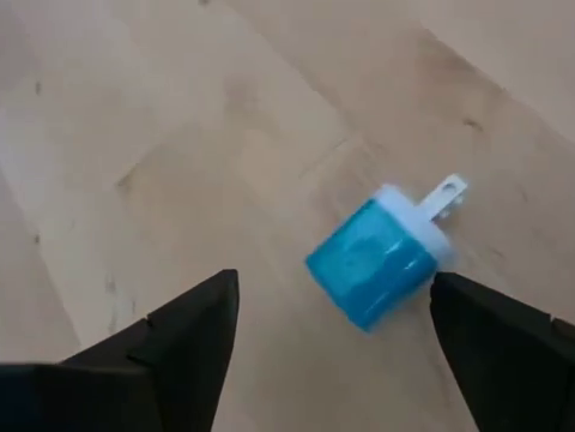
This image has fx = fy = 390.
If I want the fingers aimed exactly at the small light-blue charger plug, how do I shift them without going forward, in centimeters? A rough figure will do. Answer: right 1, then up 1
